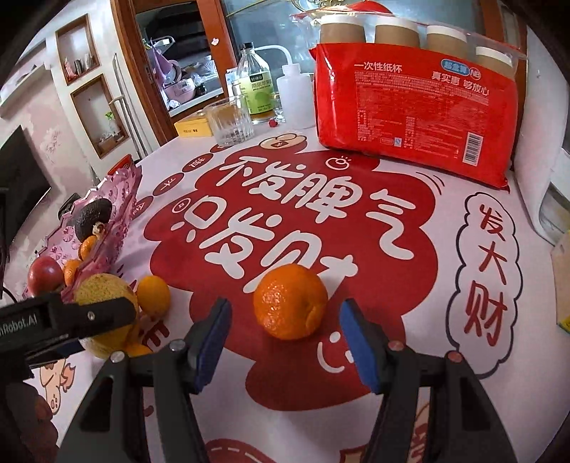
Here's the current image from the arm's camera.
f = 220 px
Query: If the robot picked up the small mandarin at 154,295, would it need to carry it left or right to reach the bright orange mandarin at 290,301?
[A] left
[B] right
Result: [B]
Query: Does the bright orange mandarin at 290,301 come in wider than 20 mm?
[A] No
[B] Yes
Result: [B]
